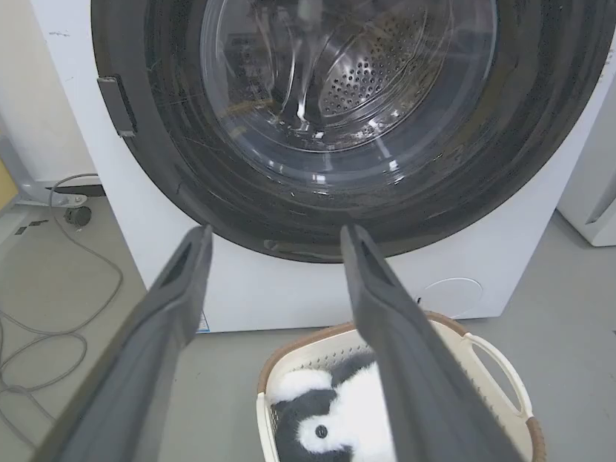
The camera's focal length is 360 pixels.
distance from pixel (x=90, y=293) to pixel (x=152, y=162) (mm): 543
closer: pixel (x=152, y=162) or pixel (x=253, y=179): pixel (x=152, y=162)
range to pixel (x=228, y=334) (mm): 676
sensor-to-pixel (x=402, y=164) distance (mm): 462
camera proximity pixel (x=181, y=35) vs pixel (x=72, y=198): pixel (x=181, y=35)
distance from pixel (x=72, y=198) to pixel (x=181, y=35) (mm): 840
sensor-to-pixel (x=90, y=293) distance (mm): 778
